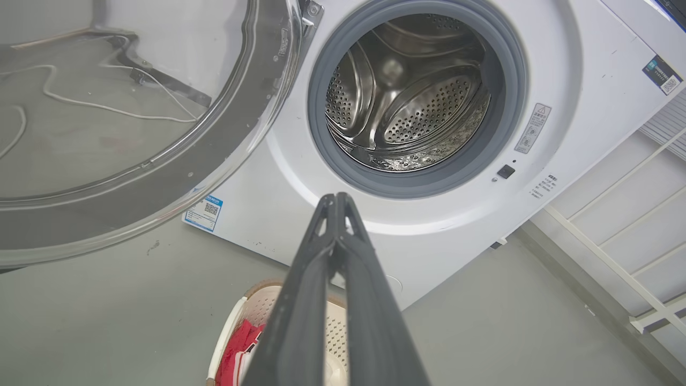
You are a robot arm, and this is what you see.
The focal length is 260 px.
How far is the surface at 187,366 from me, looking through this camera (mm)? 433 mm
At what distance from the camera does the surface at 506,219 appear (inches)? 19.6 in
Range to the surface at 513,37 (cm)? 34.9 cm
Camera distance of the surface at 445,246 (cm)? 55.2 cm
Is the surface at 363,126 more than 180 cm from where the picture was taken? no
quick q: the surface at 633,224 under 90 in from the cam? yes
